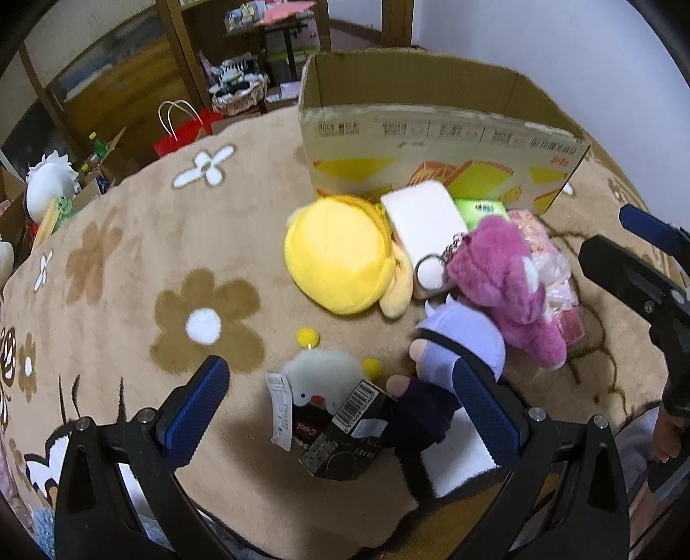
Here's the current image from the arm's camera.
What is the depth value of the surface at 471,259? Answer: Around 5.3 inches.
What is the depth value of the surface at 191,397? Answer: Around 2.8 inches.
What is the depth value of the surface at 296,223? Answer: Around 7.5 inches.
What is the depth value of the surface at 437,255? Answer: Around 6.5 inches.
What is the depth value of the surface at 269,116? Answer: Around 12.7 inches.
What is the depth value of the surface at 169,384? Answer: Around 7.0 inches.
